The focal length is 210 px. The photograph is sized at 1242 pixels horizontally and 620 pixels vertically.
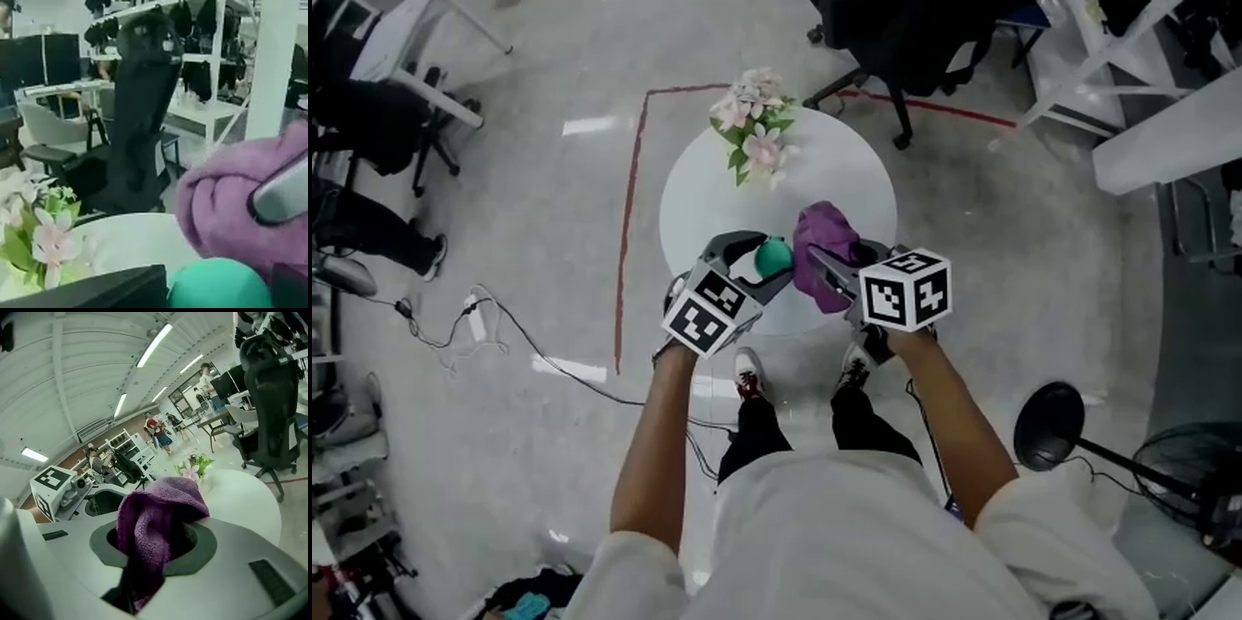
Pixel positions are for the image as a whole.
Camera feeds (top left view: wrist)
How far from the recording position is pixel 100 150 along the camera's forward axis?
1.317 m

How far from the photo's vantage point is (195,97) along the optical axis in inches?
58.85

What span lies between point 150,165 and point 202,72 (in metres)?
0.776

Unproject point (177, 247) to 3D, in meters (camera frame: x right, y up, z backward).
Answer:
(0.039, -0.182, -0.395)

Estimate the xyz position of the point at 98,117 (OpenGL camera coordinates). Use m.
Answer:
(-0.395, 0.261, -1.544)

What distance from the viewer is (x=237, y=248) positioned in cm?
11.8

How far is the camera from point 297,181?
96mm

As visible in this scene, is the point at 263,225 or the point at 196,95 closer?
the point at 263,225

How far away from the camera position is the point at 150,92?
2.565ft

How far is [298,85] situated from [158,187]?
152.1 cm

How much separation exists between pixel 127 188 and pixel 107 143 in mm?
735

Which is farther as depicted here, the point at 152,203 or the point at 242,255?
the point at 152,203

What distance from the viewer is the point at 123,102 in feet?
2.181

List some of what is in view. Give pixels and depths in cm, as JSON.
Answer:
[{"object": "cloth", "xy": [287, 220], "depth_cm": 10.2}]

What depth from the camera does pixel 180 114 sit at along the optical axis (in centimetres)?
163.1

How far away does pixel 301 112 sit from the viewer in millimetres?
1529

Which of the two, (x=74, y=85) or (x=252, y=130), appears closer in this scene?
(x=252, y=130)

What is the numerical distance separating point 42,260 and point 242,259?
0.235m
